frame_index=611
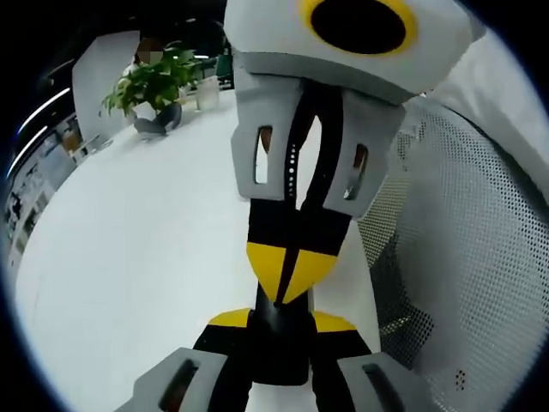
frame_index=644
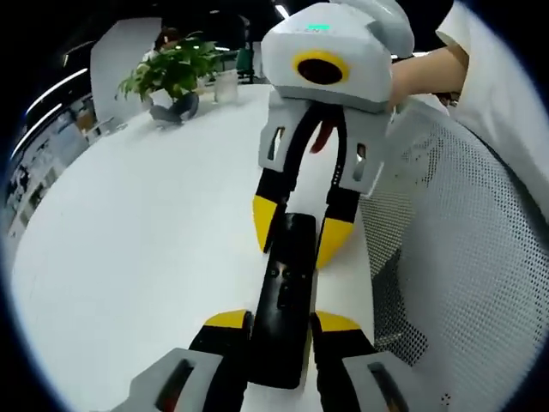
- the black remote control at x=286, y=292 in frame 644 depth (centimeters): 13.2
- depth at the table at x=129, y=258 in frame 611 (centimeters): 15.1
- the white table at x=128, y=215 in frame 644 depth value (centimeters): 18.5
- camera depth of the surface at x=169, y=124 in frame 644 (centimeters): 39.9
